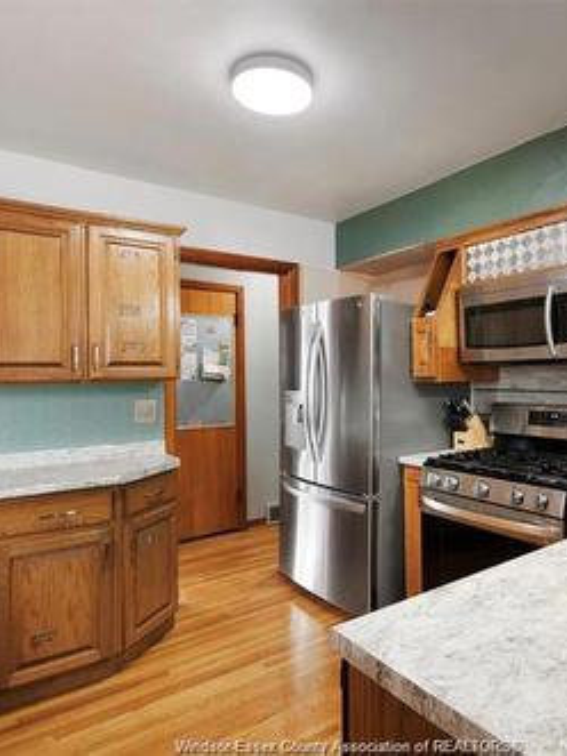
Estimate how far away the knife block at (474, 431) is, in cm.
286.3
